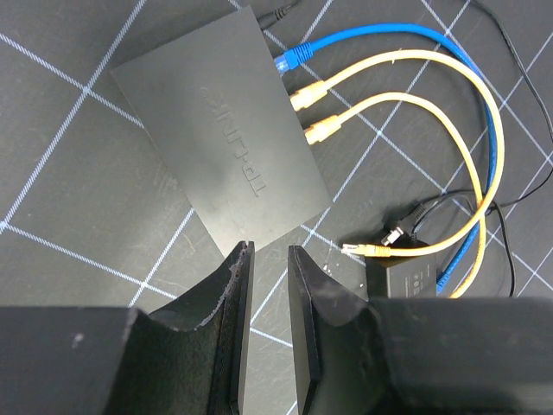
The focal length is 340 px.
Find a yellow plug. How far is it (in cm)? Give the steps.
Position in the image: (308, 95)
Edge pixels: (292, 104), (325, 87)
Span in the image = sqrt((325 - 292)^2 + (104 - 87)^2) = 37 px
Physical span: about 2.9 cm
Depth = focal length * physical span / span in the image = 340 * 2.9 / 37 = 26.6 cm
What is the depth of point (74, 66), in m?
0.218
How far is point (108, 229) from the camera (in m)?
0.253
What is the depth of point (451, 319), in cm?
3.3
